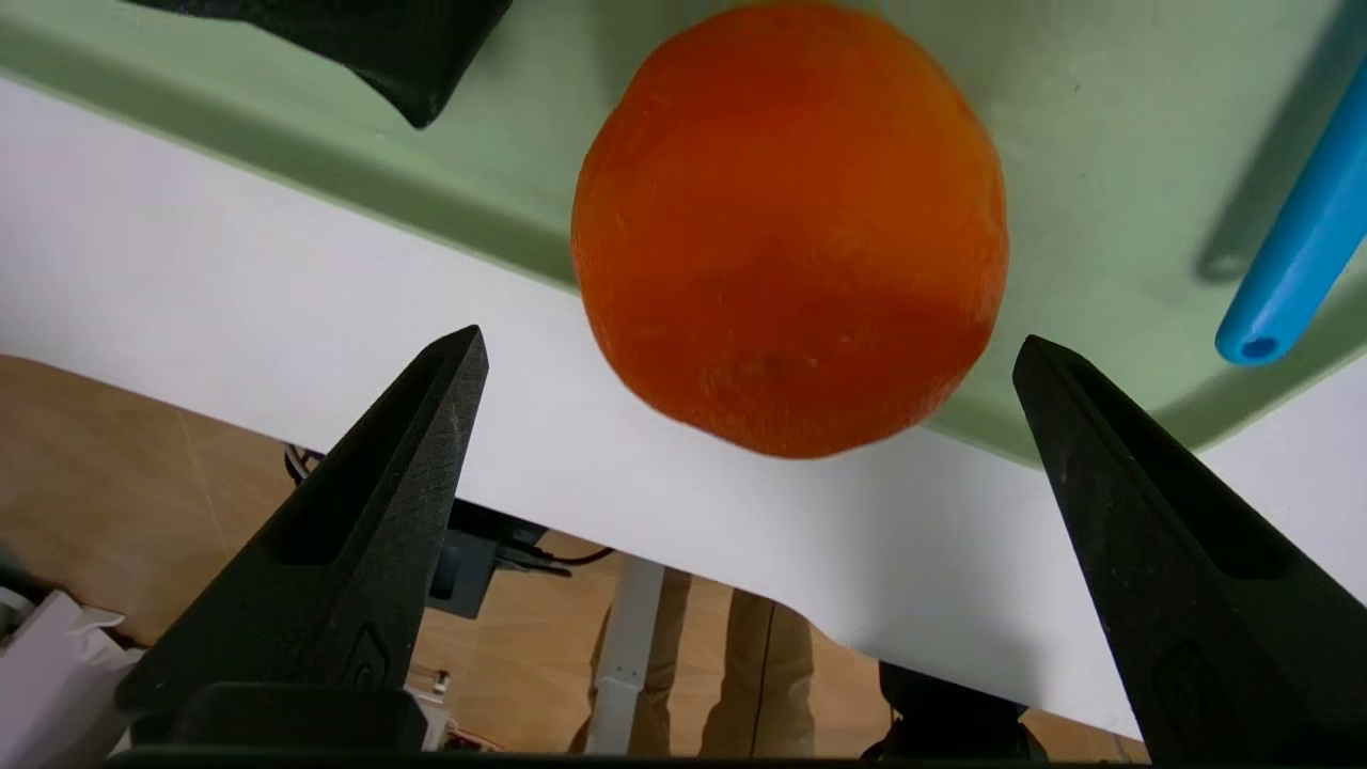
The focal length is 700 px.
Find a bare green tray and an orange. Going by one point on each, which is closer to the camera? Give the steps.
Bare green tray: at (1156, 103), depth ≈ 13.2 cm
Orange: at (790, 222), depth ≈ 8.8 cm
Comparison: 8.8 < 13.2
Closer to the camera: orange
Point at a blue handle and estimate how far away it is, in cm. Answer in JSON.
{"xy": [1317, 233], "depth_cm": 12.9}
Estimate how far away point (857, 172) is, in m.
0.087
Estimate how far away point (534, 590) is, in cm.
206.7
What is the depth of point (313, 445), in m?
0.271
